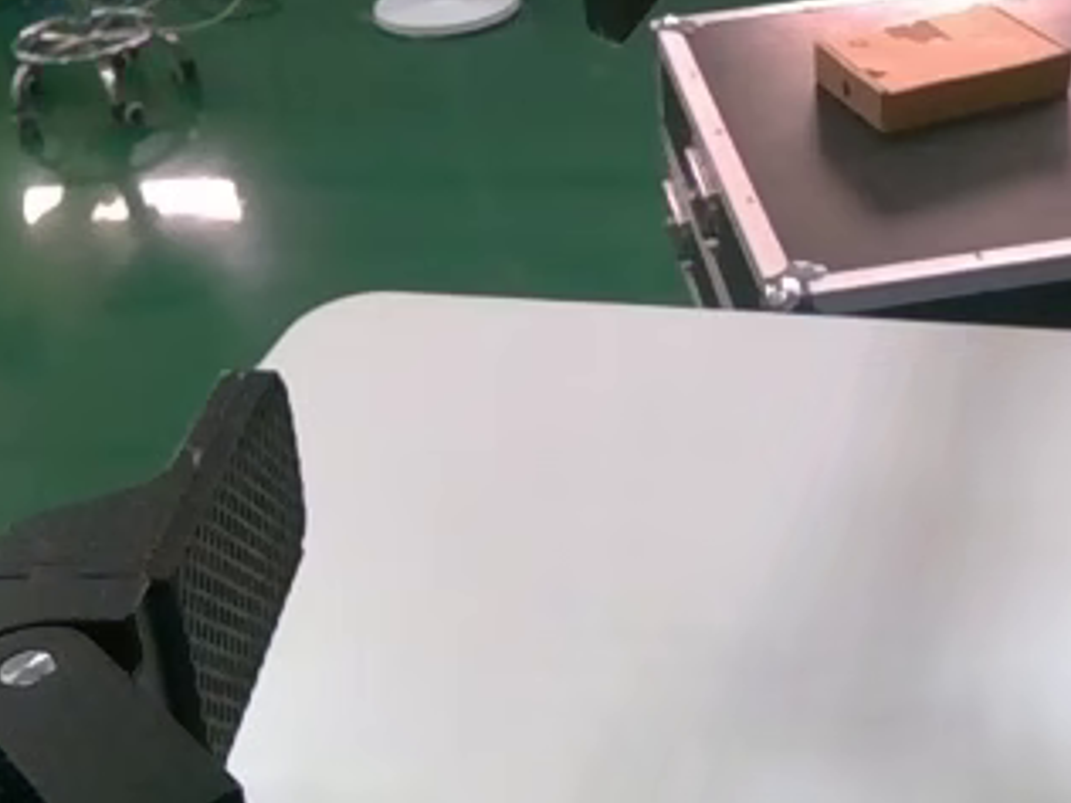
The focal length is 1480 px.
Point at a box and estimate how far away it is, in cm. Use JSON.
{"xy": [923, 72], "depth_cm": 164.8}
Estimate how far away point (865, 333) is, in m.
0.815
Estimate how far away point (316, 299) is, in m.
2.474
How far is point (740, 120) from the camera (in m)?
1.631
